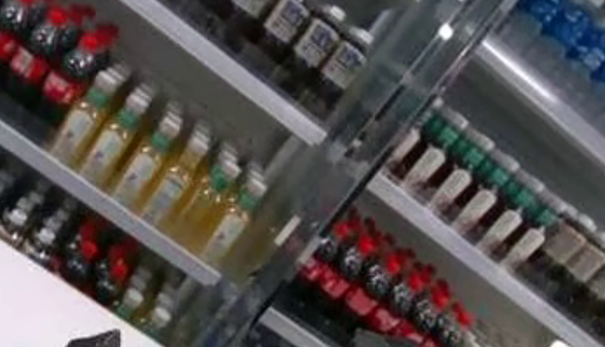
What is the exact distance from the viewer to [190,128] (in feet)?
4.065

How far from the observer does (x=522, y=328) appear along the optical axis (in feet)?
5.716

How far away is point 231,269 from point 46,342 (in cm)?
66.0

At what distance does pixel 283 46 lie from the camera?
1141 millimetres

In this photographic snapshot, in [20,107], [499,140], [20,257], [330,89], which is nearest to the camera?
[20,257]

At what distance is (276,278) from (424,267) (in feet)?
1.719

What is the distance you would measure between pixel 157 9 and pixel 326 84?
366 mm

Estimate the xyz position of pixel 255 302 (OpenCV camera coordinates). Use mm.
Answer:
(-93, 248, 1095)

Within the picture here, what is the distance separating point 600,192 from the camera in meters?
1.641

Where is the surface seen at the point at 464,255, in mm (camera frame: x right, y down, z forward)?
(337, 175, 1275)

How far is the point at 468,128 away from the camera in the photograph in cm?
125.8

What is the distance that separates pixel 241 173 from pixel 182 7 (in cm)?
36.1

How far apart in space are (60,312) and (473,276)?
1.340 meters

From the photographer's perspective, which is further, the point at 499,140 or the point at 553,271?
the point at 499,140

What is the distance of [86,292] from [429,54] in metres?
0.802

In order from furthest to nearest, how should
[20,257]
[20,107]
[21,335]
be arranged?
1. [20,107]
2. [20,257]
3. [21,335]

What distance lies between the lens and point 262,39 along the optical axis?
44.53 inches

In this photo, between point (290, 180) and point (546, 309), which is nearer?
point (290, 180)

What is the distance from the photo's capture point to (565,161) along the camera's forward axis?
1.579 metres

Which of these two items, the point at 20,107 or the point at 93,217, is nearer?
the point at 20,107

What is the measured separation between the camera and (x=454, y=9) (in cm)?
105.2

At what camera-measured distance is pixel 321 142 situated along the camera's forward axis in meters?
1.146

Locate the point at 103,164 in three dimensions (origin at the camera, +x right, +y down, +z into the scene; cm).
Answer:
(-39.0, -1.8, 108.0)
